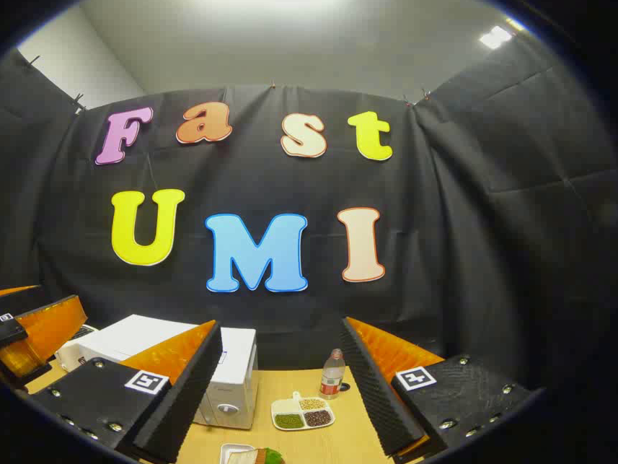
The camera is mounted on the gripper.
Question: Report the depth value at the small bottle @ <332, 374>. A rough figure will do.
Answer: 0.50 metres

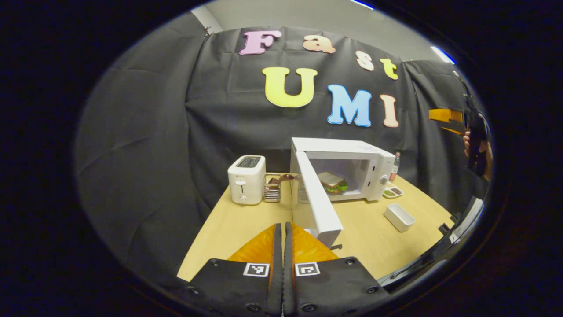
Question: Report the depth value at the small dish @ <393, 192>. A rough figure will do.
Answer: 0.62 metres

